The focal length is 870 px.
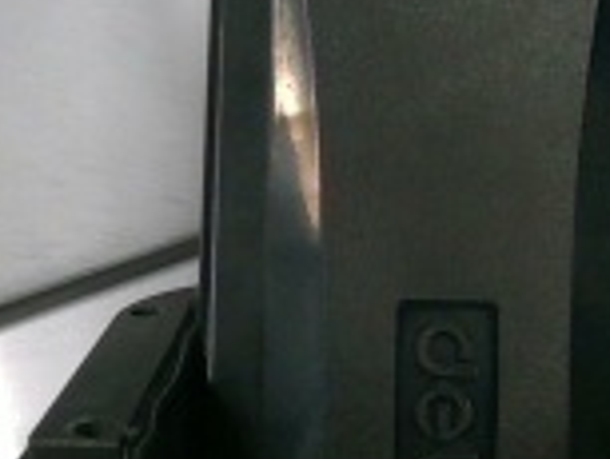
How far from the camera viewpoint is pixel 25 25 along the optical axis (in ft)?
0.398

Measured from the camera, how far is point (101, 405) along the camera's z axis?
66 millimetres

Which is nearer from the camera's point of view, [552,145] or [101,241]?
[552,145]

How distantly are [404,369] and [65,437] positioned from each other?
3.0cm

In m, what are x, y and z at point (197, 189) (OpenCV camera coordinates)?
(-0.014, -0.005, 0.118)

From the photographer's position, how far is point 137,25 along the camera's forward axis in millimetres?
121

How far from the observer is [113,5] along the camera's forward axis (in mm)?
122

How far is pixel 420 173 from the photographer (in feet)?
0.255

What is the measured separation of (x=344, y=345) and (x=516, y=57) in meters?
0.030

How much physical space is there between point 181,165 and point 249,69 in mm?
41

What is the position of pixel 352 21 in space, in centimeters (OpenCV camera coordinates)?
(0.4, -1.9, 8.0)

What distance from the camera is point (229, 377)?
7.7 cm

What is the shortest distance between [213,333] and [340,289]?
0.012 metres

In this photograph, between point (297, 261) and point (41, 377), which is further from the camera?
point (41, 377)

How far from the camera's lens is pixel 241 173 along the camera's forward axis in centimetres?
7.9

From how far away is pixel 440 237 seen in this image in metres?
0.077

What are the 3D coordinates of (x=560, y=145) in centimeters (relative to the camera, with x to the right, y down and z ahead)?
(2.3, -0.7, 7.8)

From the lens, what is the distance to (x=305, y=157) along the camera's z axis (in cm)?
7.8

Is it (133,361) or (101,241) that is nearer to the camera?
(133,361)

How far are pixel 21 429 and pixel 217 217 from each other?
0.050 metres

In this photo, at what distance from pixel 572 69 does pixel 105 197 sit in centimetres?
6.5
